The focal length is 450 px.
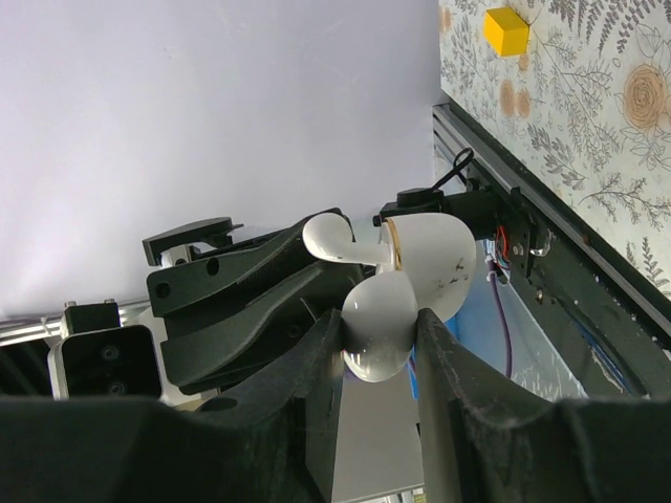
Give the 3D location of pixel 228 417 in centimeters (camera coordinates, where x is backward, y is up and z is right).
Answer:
(-4.2, -1.5, -0.9)

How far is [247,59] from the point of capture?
718mm

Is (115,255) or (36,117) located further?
(115,255)

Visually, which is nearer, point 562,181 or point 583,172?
point 583,172

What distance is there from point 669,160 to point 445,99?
0.56 metres

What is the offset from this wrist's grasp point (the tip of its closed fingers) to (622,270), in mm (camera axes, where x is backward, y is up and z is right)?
(-175, 5, 204)

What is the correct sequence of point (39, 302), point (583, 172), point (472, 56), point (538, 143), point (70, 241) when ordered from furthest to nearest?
point (39, 302), point (70, 241), point (472, 56), point (538, 143), point (583, 172)

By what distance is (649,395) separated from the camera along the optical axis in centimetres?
31.2

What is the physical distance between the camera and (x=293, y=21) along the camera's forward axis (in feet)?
2.27

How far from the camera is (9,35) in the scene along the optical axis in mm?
684

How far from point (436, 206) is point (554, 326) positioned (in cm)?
18.3

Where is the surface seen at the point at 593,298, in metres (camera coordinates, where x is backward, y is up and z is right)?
(-0.366, -0.040, 0.222)

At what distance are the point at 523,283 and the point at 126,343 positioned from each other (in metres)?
0.42

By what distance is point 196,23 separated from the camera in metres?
0.69

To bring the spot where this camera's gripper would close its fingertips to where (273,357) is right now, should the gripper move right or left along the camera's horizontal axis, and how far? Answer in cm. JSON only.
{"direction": "left", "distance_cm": 4.4}

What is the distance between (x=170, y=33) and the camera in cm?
69.1

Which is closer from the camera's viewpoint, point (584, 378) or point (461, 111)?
point (584, 378)

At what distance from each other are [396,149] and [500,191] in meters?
0.33

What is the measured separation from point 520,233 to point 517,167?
2.90 inches

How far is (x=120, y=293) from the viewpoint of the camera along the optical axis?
95.7 centimetres

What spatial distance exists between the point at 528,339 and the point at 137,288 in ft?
2.49

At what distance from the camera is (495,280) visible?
0.61 meters

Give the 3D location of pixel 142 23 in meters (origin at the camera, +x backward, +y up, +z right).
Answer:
(-0.682, 0.327, -0.275)

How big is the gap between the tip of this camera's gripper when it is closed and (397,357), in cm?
2.2

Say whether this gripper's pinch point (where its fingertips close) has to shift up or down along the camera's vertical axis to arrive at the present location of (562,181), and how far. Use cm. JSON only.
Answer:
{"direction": "up", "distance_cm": 8.3}

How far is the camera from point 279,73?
0.73m

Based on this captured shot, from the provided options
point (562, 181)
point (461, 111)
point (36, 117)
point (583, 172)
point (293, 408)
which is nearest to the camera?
point (293, 408)
